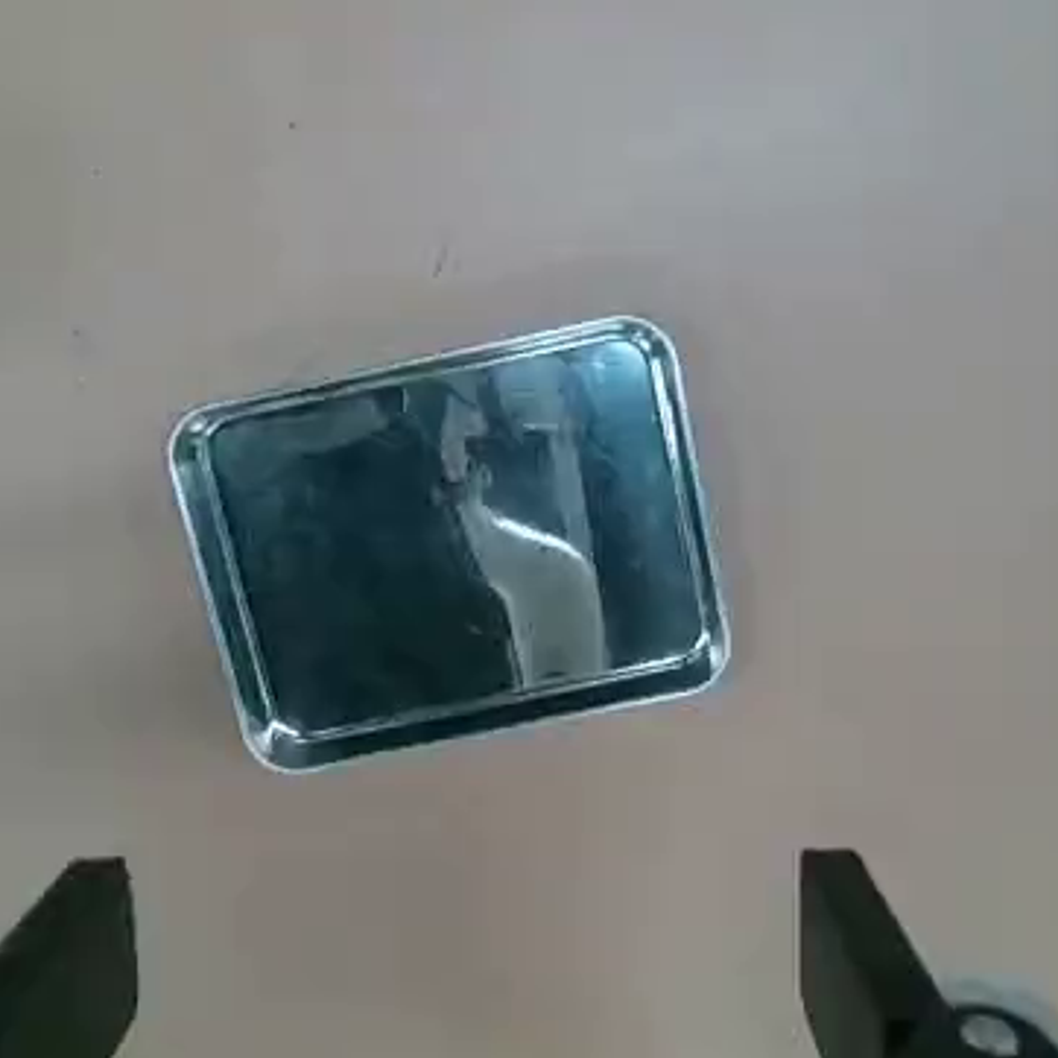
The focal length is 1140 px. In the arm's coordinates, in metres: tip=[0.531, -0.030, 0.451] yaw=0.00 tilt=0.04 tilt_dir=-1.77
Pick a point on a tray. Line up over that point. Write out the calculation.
Tray: pixel (448, 545)
Spot straight below the gripper: (532, 437)
Offset right in the image ≈ -0.044 m
Offset up in the image ≈ -0.056 m
Image right, in the arm's axes = (cos(yaw), sin(yaw)) = (cos(0.00), sin(0.00)) = (1.000, 0.000)
Image up, in the arm's axes = (-sin(yaw), cos(yaw)) = (0.000, 1.000)
Move = offset right × image right + offset up × image up = -0.044 × (1.000, 0.000) + (-0.056) × (0.000, 1.000) = (-0.044, -0.056) m
Target = tip + move = (0.531, -0.030) + (-0.044, -0.056) = (0.487, -0.086) m
Length of the move = √((-0.044)² + (-0.056)²) = 0.071 m
Lined up to begin with (within 0.02 m)? 0.071 ≥ 0.02, so no
